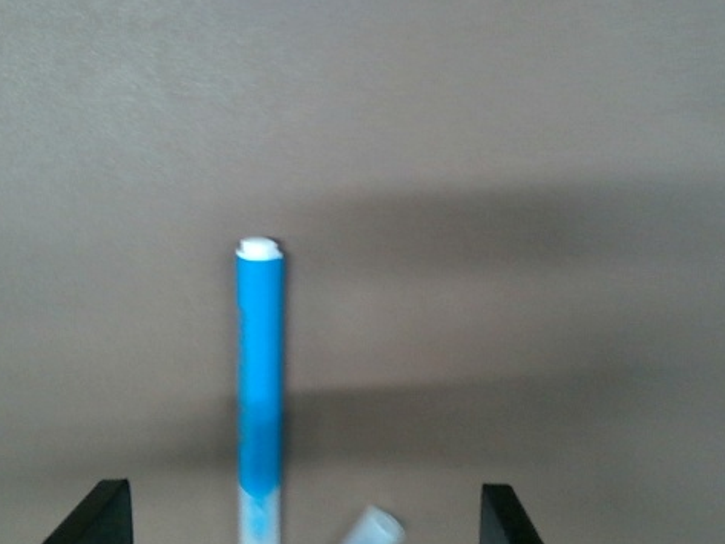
> Guess how far the blue marker located at 259,394 is from the lens.
22.0 cm.
> How far does pixel 374,440 lie from the point of view of this shot?
23.4 cm.
> Find the distance between pixel 472,255 and the camera.
21.9 cm.
> dist the blue marker located at 259,394 to pixel 154,169?
9.1 cm.
> Work out how far pixel 9,131 is from the camera's viewpoint.
20.8 cm.
> Give me the depth of pixel 319,357.
22.7 cm.
> How far is pixel 154,169 from me, looking through this camera?
21.2 cm.
